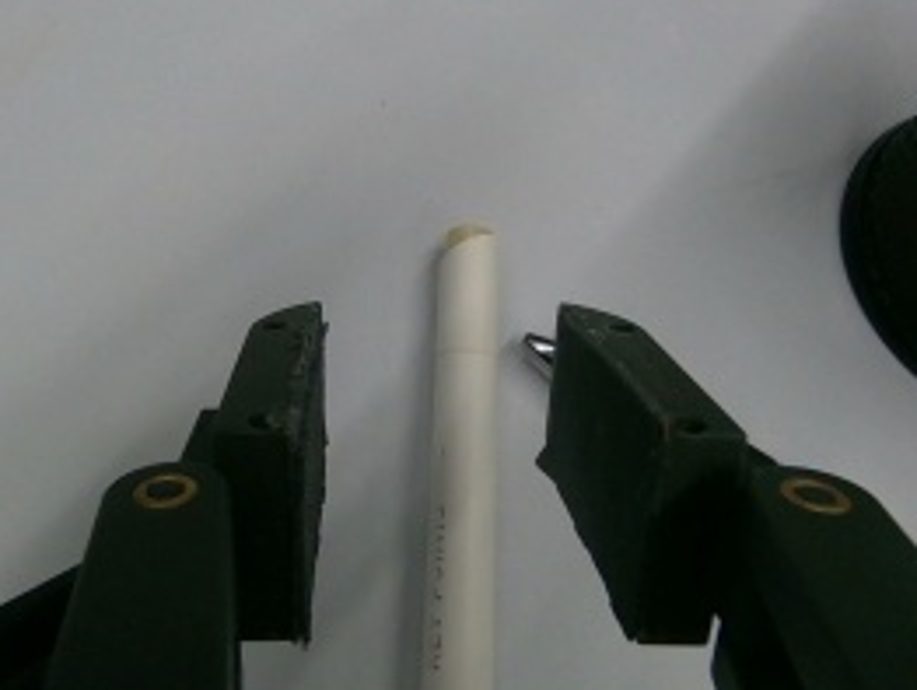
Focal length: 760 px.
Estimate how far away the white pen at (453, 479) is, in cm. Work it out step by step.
Real size ≈ 1.3 cm
Opposite edges: (427, 479), (494, 480)
Size in the image = √((494 − 427)² + (480 − 479)²) = 67 px
Distance = focal length × real size ÷ size in the image = 760 × 1.3 ÷ 67 = 14.7 cm
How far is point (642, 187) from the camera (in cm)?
18.0
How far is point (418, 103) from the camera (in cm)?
18.4
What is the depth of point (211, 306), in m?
0.164
